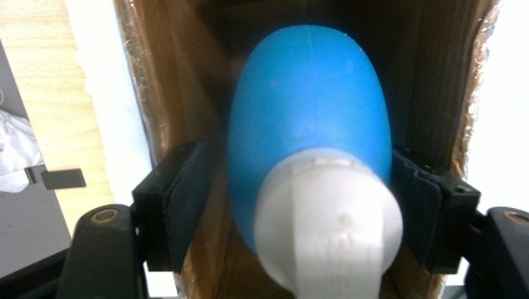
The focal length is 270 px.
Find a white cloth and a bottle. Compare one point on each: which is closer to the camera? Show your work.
White cloth: at (20, 156), depth ≈ 96.2 cm
Bottle: at (287, 89), depth ≈ 7.2 cm
Comparison: 7.2 < 96.2
Closer: bottle
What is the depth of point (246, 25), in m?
0.220
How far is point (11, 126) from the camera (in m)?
0.932
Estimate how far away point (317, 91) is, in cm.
7.1
